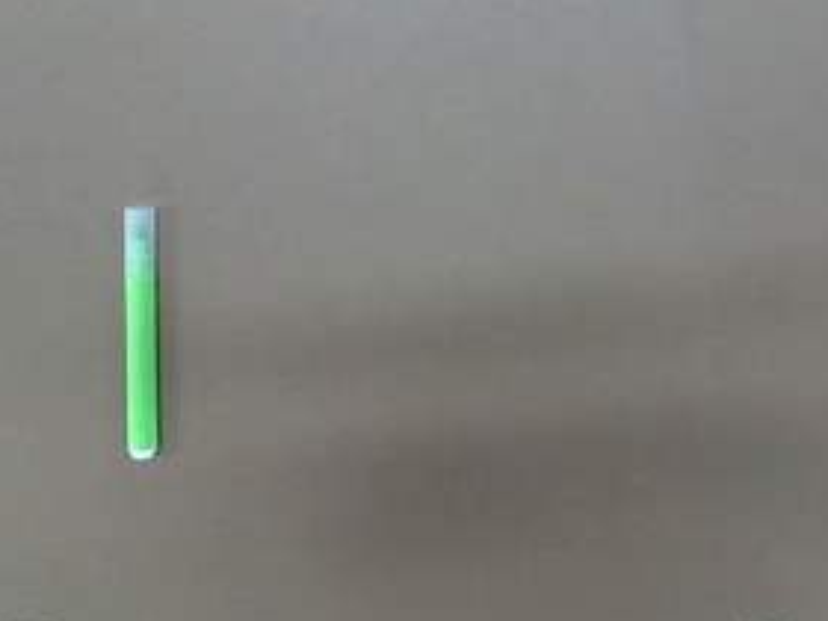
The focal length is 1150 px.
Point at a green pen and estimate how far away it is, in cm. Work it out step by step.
Location: (140, 332)
Edges: (141, 208), (141, 459)
Apparent size = 459 - 208 = 251 px
True size ~ 13.3 cm
Distance = focal length * true size / apparent size = 1150 * 13.3 / 251 = 60.9 cm
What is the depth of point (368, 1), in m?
0.565
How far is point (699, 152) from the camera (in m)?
0.566
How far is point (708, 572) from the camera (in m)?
0.596
